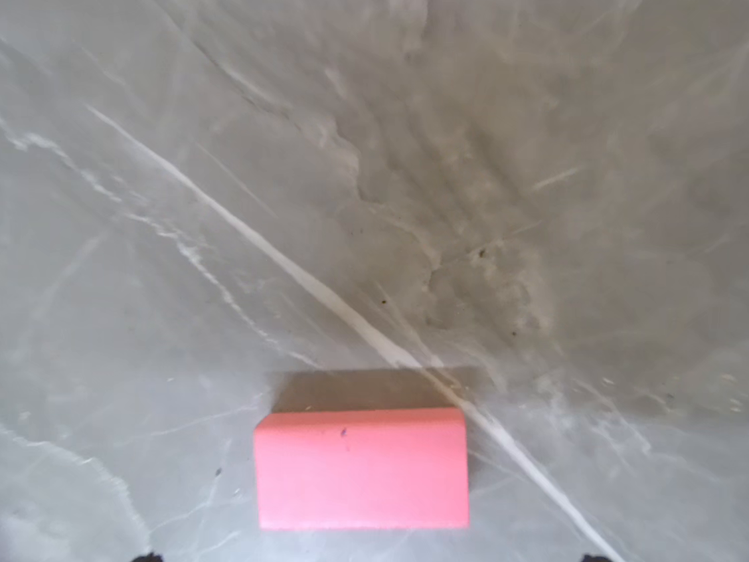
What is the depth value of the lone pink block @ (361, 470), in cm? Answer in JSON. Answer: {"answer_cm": 12.4}
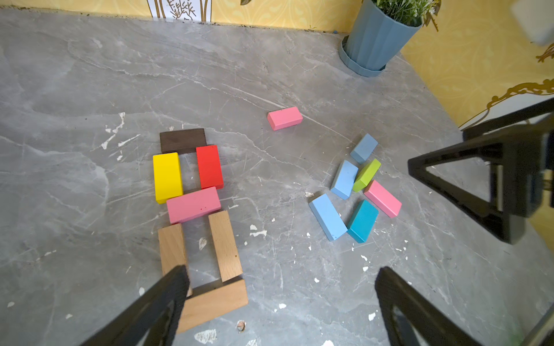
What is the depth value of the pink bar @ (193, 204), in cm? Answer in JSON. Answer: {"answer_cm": 24.3}
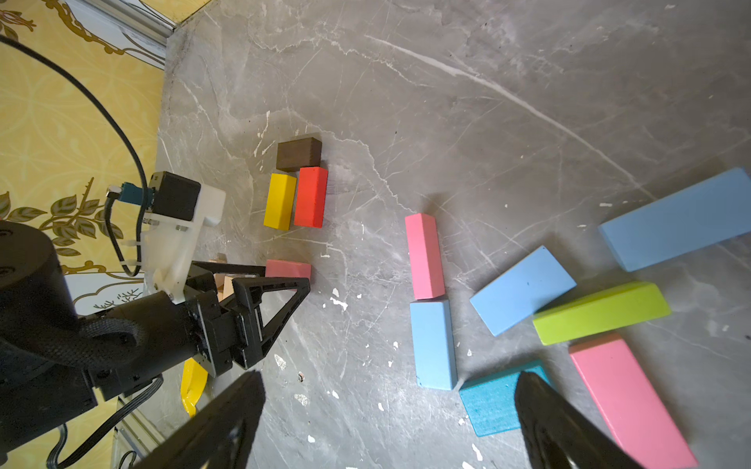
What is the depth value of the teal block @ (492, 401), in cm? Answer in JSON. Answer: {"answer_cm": 17.8}
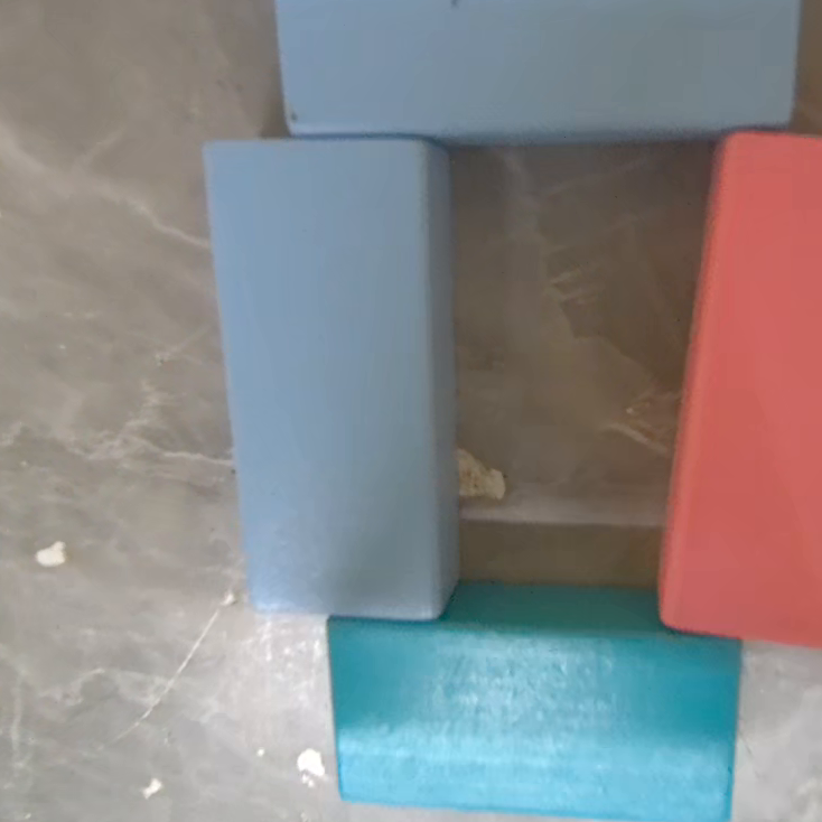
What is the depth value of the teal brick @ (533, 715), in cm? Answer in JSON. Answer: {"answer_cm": 11.0}
